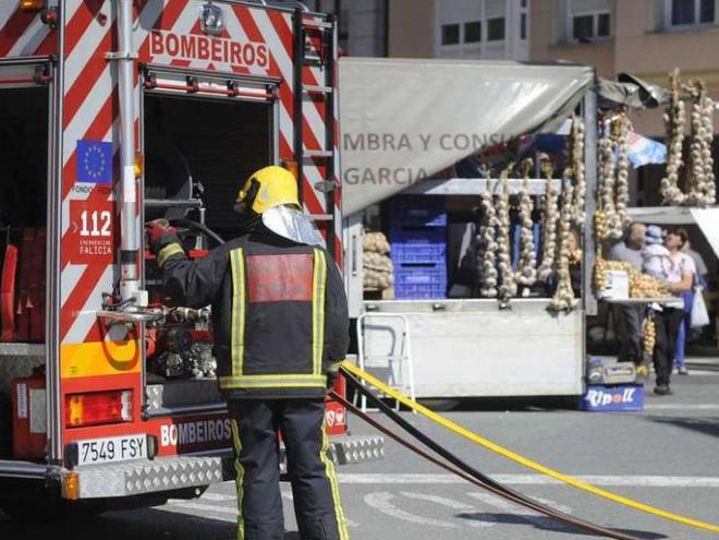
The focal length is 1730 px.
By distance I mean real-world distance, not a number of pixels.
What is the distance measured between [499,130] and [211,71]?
6.68 meters

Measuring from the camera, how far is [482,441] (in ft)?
29.0

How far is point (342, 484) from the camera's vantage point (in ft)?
36.3

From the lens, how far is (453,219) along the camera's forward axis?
15.6 meters

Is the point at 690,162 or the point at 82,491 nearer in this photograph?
the point at 82,491

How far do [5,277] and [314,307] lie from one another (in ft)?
4.71

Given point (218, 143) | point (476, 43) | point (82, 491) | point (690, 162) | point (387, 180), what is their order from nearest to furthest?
point (82, 491) → point (218, 143) → point (387, 180) → point (690, 162) → point (476, 43)

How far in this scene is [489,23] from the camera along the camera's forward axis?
30312 millimetres

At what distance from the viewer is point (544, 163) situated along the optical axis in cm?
1504

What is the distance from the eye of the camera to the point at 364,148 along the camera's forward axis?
14.6m

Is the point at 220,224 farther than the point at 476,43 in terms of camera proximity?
No

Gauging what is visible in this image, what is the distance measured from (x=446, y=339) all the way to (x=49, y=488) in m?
7.14

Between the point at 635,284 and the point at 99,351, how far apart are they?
940 centimetres

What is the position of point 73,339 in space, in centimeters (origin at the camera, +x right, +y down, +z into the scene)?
(-124, 30, 755)

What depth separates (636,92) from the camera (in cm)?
1530

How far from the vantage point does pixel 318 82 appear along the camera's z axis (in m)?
8.78

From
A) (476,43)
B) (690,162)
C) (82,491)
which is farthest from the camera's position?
(476,43)

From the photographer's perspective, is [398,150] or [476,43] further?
[476,43]

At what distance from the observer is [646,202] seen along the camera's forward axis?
1069 inches

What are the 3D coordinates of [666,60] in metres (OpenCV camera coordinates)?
(4.73, -3.23, 26.55)

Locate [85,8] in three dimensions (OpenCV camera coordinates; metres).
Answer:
(-1.19, -1.14, 7.55)

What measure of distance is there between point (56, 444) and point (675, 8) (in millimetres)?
21046

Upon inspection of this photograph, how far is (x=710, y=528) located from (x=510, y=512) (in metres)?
1.44
